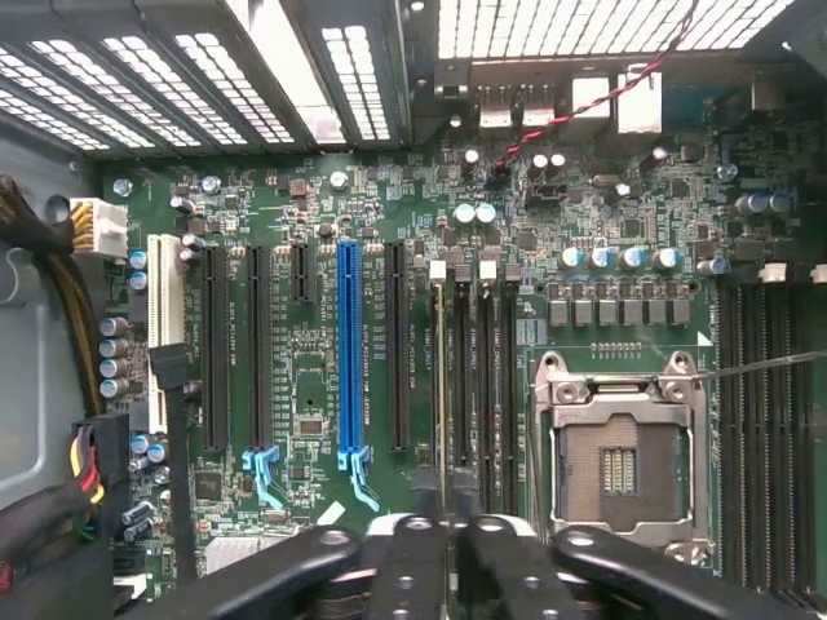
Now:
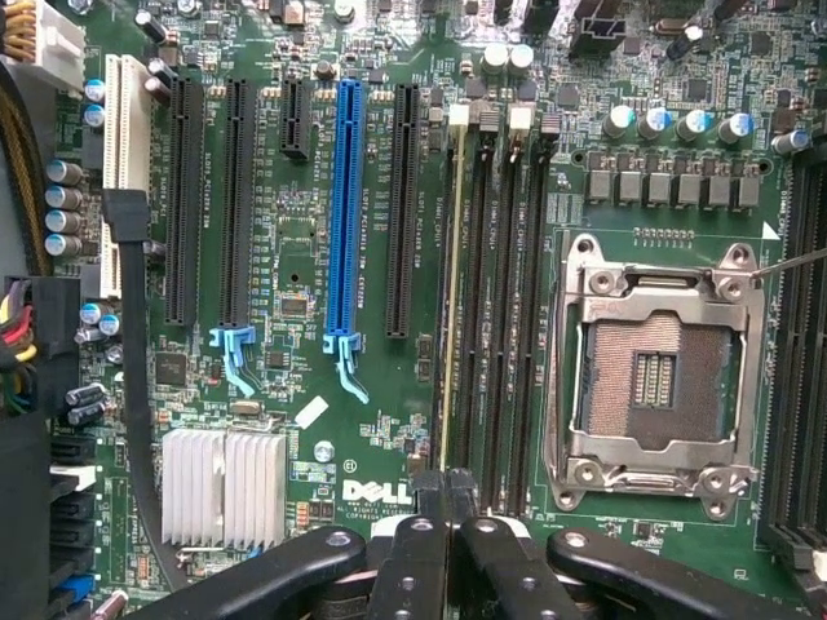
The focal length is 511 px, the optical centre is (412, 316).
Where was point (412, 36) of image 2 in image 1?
[396, 198]
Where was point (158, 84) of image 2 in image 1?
[190, 254]
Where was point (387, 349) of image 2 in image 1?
[392, 459]
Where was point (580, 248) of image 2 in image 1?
[548, 363]
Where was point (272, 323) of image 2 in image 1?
[293, 442]
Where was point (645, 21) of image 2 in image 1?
[584, 174]
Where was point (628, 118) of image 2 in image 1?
[577, 257]
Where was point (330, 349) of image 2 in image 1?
[344, 466]
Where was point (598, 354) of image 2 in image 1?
[570, 452]
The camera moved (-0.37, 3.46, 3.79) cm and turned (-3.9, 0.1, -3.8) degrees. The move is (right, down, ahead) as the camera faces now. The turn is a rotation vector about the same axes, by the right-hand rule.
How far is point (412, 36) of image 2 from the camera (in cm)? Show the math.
In image 1: (396, 198)
Lens distortion: small
Without the rotation = (396, 198) rotated by (3.9, -0.1, 3.8) degrees = (404, 160)
Shift in y = 160 − 36 = 124 px
Pixels from centre = 160 − 316 = -156 px
Depth = (focal length × move down − pixels from centre × move ahead) / shift = (511 × 3.46 − (-156) × 3.79) / 124 = (1768.06 − (-591.24)) / 124 = 2359.3 / 124 = 19.0 cm
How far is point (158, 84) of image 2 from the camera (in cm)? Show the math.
In image 1: (190, 254)
Lens distortion: small
Without the rotation = (190, 254) rotated by (3.9, -0.1, 3.8) degrees = (192, 203)
Shift in y = 203 − 84 = 119 px
Pixels from centre = 203 − 316 = -113 px
Depth = (focal length × move down − pixels from centre × move ahead) / shift = (511 × 3.46 − (-113) × 3.79) / 119 = (1768.06 − (-428.27)) / 119 = 2196.33 / 119 = 18.5 cm
